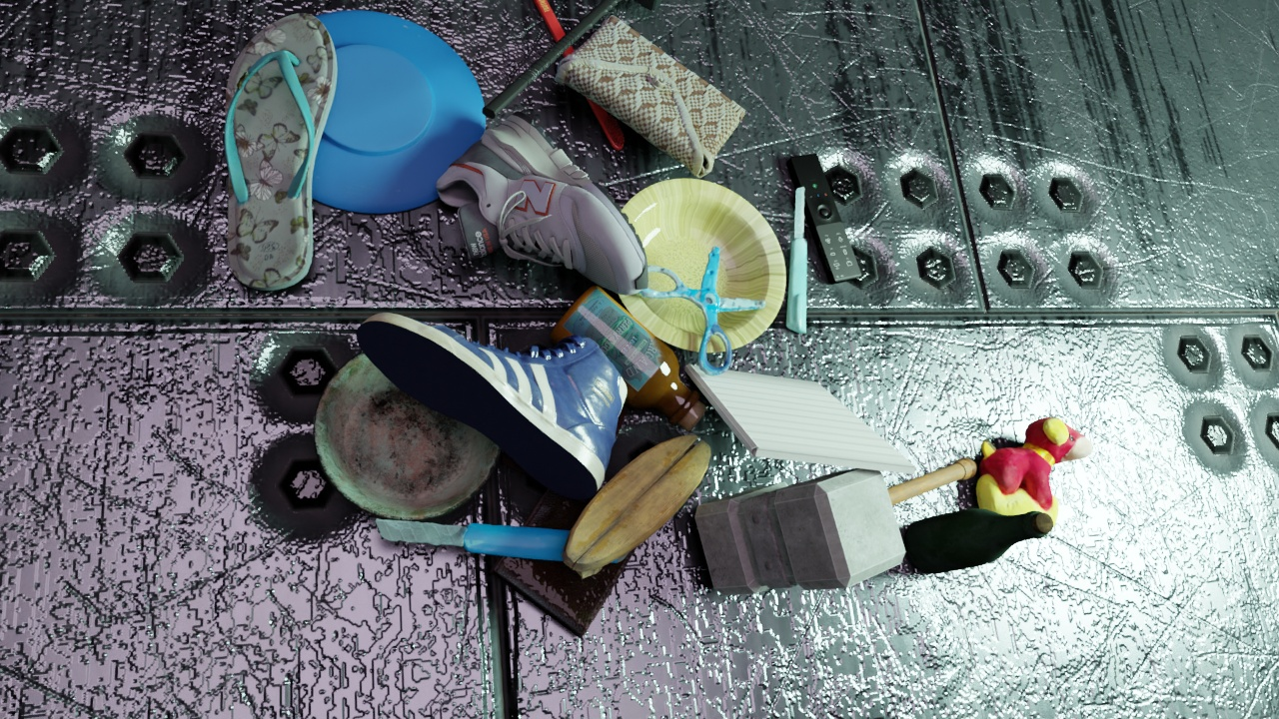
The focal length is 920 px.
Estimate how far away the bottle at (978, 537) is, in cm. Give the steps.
Endpoints: (905, 556), (1052, 520)
Physical size: about 14.0 cm
Size in the image = sqrt((1052 - 905)^2 + (556 - 520)^2) = 151 px
Depth = focal length * physical size / size in the image = 920 * 14.0 / 151 = 85.3 cm
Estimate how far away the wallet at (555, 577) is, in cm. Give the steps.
Endpoints: (526, 521), (614, 585)
Physical size: about 9.7 cm
Size in the image = sqrt((614 - 526)^2 + (585 - 521)^2) = 109 px
Depth = focal length * physical size / size in the image = 920 * 9.7 / 109 = 81.9 cm
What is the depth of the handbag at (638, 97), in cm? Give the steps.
Endpoints: (579, 45), (725, 143)
Physical size: about 18.2 cm
Size in the image = sqrt((725 - 579)^2 + (143 - 45)^2) = 176 px
Depth = focal length * physical size / size in the image = 920 * 18.2 / 176 = 95.1 cm
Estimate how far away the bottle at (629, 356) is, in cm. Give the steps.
Endpoints: (569, 306), (701, 419)
Physical size: about 16.1 cm
Size in the image = sqrt((701 - 569)^2 + (419 - 306)^2) = 174 px
Depth = focal length * physical size / size in the image = 920 * 16.1 / 174 = 85.1 cm
